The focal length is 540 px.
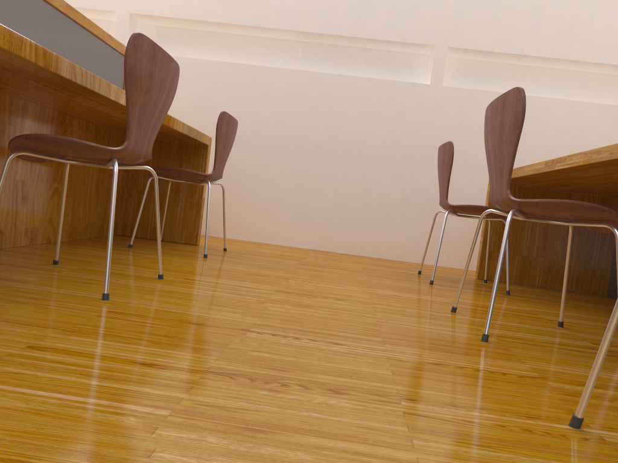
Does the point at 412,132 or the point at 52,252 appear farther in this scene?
the point at 412,132

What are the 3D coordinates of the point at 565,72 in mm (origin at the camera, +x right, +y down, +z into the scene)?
(1798, -1118, 3748)

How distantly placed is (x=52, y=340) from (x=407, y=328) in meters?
0.88

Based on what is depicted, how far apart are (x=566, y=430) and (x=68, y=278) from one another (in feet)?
4.38

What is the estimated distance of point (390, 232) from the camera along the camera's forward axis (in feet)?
12.0

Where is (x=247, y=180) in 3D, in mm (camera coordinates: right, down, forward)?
(-428, -353, 3707)

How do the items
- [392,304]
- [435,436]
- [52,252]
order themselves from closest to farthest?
[435,436]
[392,304]
[52,252]

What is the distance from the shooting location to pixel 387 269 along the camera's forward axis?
2996mm

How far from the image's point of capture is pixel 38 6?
2.08 meters

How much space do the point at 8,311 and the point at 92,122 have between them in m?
1.59

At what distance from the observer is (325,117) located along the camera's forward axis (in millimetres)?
3653

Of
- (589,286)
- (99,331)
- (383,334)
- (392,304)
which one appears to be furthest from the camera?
(589,286)

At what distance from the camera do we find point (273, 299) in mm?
1650

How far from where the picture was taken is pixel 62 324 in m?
1.09

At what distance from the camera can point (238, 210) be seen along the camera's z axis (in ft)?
12.2

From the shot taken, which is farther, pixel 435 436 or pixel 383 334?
pixel 383 334

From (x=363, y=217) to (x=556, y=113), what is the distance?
4.75 ft

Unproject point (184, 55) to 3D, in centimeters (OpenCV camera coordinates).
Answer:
(-91, -129, 392)

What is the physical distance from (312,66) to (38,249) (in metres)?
2.45

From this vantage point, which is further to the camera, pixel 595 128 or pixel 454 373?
pixel 595 128

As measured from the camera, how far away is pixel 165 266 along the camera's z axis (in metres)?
2.05

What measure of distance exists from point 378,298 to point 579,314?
34.8 inches

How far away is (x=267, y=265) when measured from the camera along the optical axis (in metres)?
2.48
